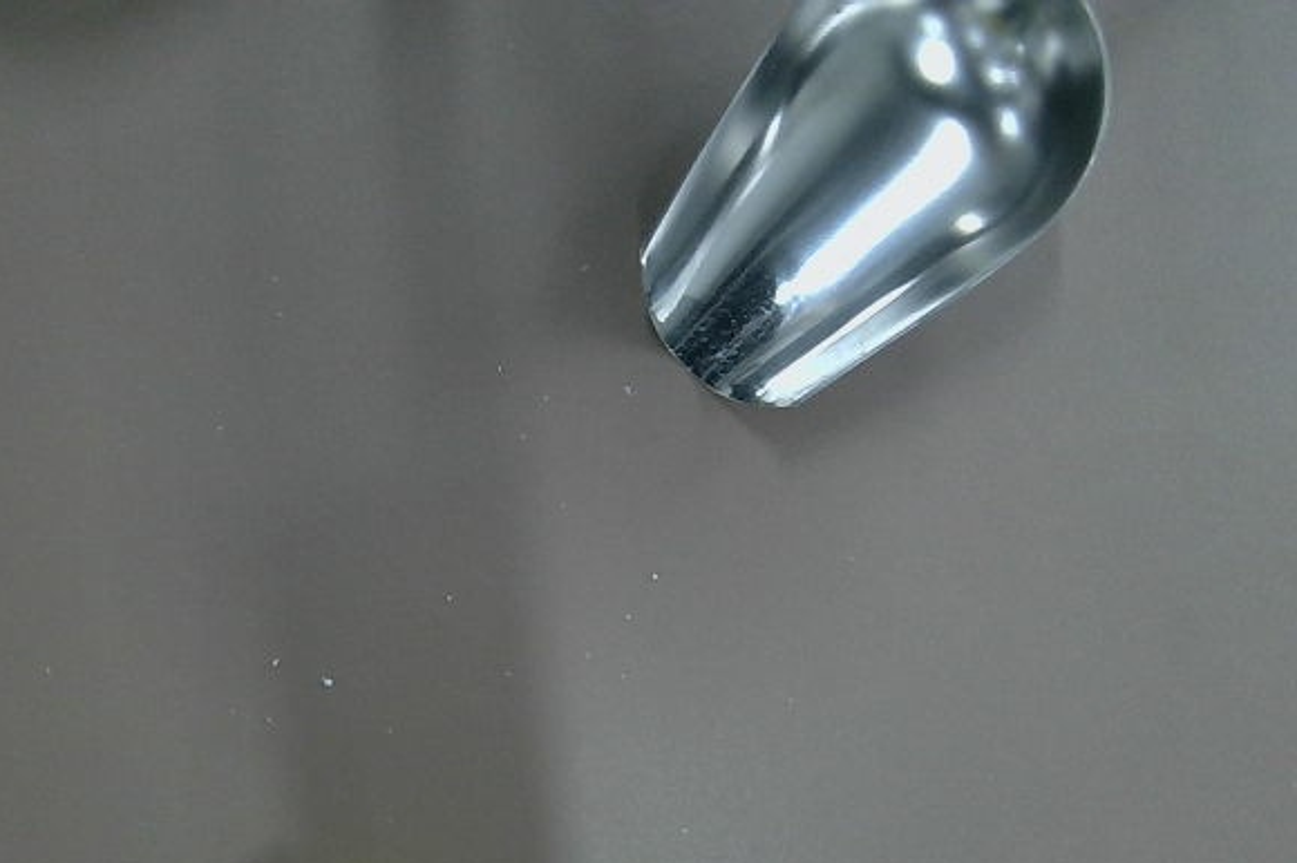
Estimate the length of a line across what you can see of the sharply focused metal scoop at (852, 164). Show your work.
Physical size ~ 9.4 cm
Opposite edges: (740, 88), (1001, 265)
Size in the image = sqrt((1001 - 740)**2 + (265 - 88)**2) = 315 px
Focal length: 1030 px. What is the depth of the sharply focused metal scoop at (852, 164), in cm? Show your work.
Depth = focal length * physical size / size in the image = 1030 * 9.4 / 315 = 30.7 cm
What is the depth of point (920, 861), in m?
0.347
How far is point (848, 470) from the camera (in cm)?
34.2
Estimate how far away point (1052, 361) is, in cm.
33.5
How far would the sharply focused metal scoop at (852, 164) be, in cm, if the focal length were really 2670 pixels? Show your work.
Depth = focal length * physical size / size in the image = 2670 * 9.4 / 315 = 79.7 cm
